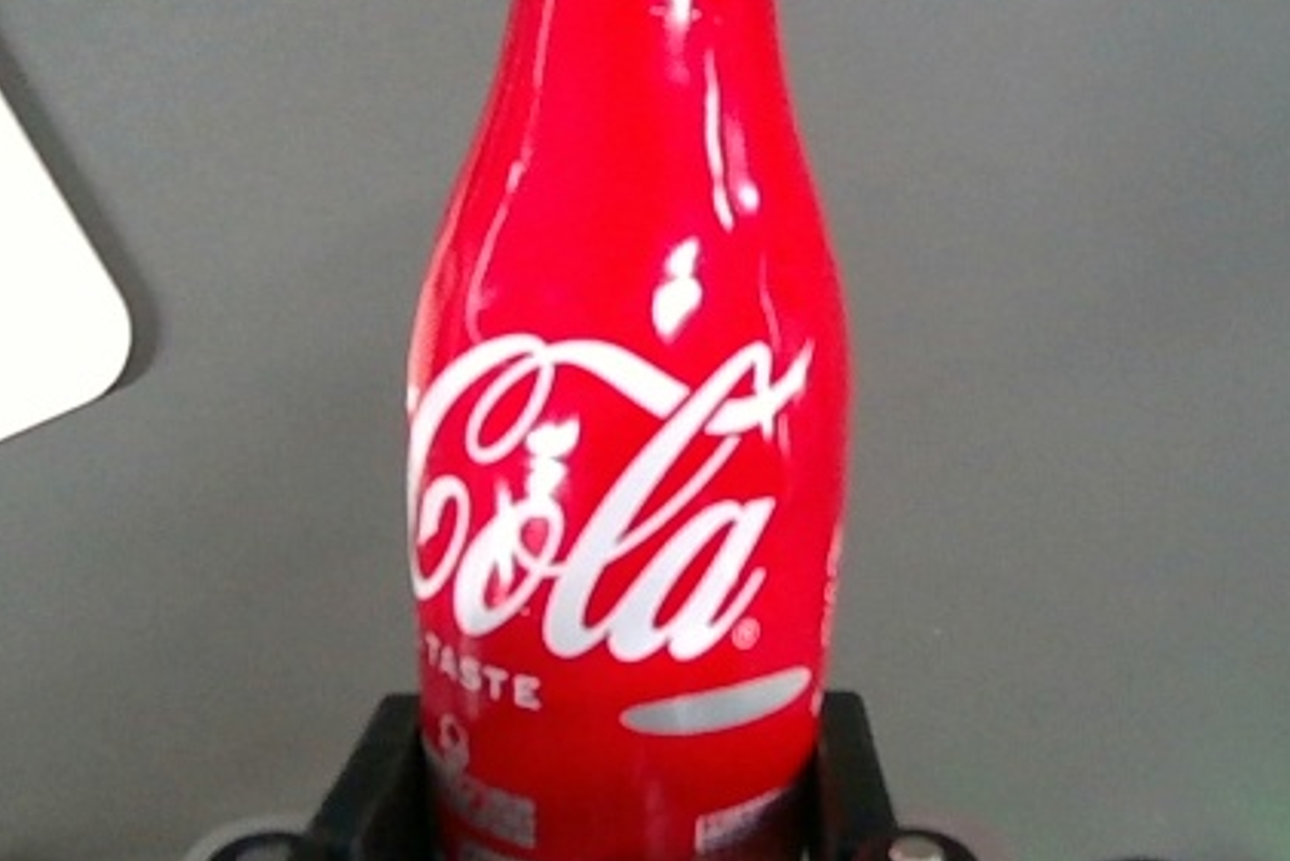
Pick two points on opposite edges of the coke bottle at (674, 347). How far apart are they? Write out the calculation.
Real span ≈ 4.7 cm
Endpoints: (412, 347), (844, 347)
Span in the image = 844 - 412 = 432 px
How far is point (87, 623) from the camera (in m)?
0.515
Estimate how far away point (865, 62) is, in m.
0.490
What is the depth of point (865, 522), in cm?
54.7
